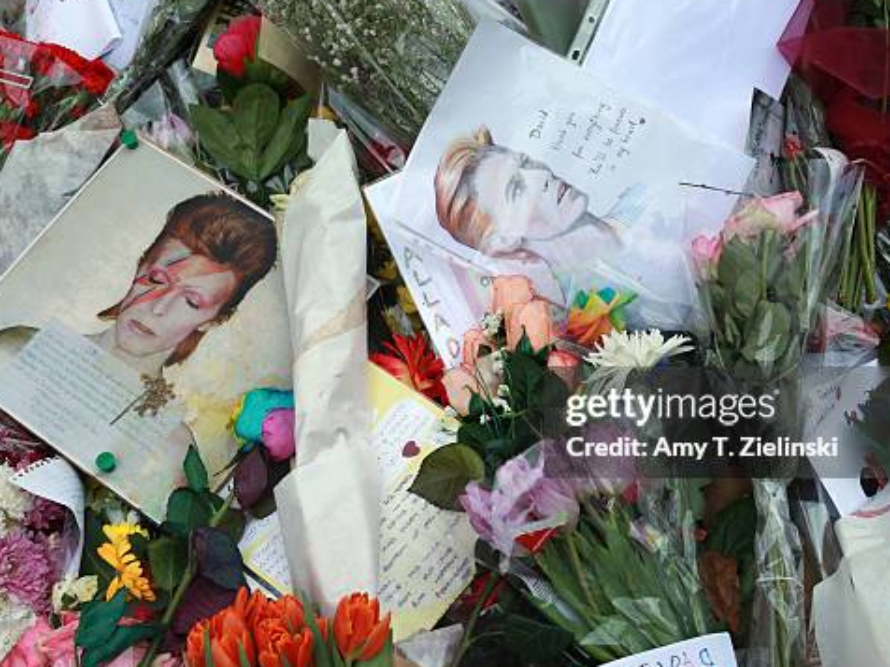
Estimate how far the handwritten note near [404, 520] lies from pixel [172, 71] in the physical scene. approximately 49 cm
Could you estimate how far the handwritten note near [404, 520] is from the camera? approximately 132 cm
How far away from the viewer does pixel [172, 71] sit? approximately 155 cm
